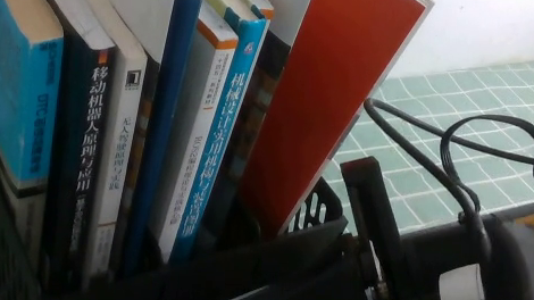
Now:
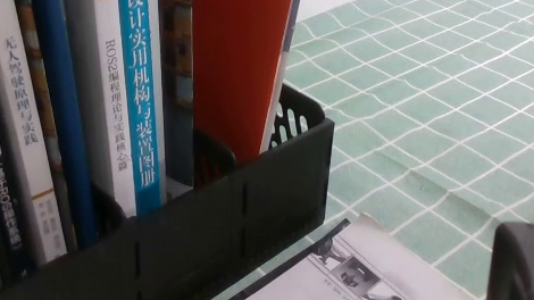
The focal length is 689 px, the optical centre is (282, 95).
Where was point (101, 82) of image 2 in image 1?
[181, 162]
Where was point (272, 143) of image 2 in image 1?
[291, 212]
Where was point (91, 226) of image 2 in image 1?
[133, 256]
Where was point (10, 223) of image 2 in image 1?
[75, 236]
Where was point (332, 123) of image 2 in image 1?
[346, 221]
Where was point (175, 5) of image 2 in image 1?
[253, 105]
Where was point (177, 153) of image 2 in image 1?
[215, 210]
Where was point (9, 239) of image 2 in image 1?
[69, 247]
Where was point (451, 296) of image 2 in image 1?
out of view
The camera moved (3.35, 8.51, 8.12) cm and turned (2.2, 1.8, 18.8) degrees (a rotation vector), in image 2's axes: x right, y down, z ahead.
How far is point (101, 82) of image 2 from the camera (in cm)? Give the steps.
In image 1: (181, 162)
Lens distortion: small
With the camera's turn undone = (181, 162) rotated by (-2.2, -1.8, -18.8) degrees = (190, 222)
Disparity in y = 222 - 82 = 140 px
Pixels from centre = 222 - 95 = 127 px
Depth = (focal length · move down - pixels from centre · move ahead) / disparity = (689 · 8.51 - 127 · 8.12) / 140 = (5863.39 - 1031.24) / 140 = 4832.15 / 140 = 34.5 cm
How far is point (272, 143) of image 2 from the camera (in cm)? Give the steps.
In image 1: (291, 212)
Lens distortion: small
With the camera's turn undone = (291, 212) rotated by (-2.2, -1.8, -18.8) degrees = (312, 233)
Disparity in y = 233 - 143 = 90 px
Pixels from centre = 233 - 95 = 138 px
Depth = (focal length · move down - pixels from centre · move ahead) / disparity = (689 · 8.51 - 138 · 8.12) / 90 = (5863.39 - 1120.56) / 90 = 4742.83 / 90 = 52.7 cm
